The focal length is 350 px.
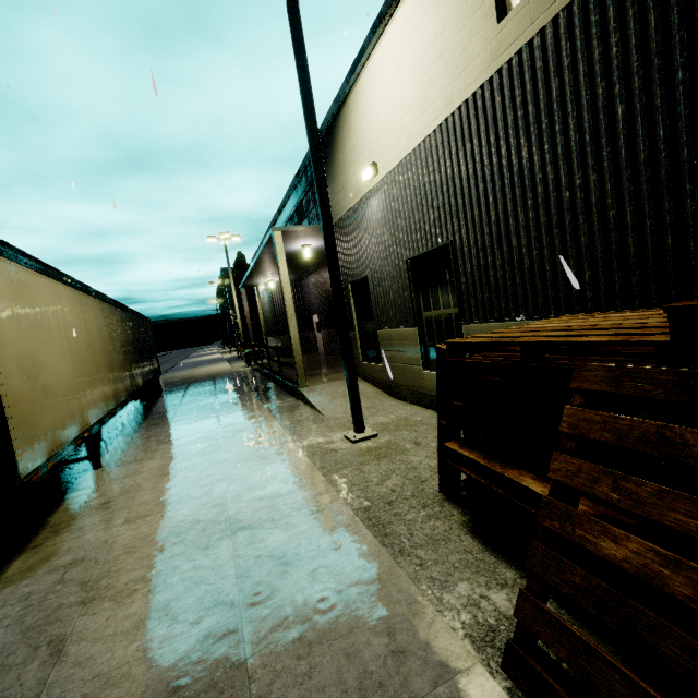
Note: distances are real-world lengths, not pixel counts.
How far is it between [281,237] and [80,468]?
7.64m

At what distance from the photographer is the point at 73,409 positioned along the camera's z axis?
17.8 feet

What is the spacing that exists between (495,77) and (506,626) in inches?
248

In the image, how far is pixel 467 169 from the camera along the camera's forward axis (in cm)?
564

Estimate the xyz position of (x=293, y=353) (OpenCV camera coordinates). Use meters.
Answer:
(-1.72, 0.15, 10.90)

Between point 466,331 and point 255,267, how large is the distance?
12055 millimetres

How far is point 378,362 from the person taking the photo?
33.5ft

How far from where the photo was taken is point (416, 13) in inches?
240

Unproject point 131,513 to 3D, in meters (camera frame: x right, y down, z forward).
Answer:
(-2.88, 2.17, 4.61)

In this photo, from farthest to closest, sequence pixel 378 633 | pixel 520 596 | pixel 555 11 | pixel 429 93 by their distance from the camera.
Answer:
pixel 429 93
pixel 555 11
pixel 378 633
pixel 520 596

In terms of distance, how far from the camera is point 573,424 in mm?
2203

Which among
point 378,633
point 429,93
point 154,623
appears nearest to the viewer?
point 378,633

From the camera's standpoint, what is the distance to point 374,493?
15.1 feet

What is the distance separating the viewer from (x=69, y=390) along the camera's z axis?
5395 millimetres

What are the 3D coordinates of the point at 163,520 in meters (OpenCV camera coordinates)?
(-2.28, 2.10, 4.27)

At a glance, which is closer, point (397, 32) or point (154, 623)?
point (154, 623)

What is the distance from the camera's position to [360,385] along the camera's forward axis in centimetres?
1070

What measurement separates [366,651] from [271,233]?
10498 mm

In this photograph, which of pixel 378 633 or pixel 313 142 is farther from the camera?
pixel 313 142

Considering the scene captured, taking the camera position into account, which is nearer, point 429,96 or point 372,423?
point 429,96

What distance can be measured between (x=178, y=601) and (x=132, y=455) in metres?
5.31

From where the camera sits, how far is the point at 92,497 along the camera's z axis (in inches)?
210

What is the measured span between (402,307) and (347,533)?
5681mm
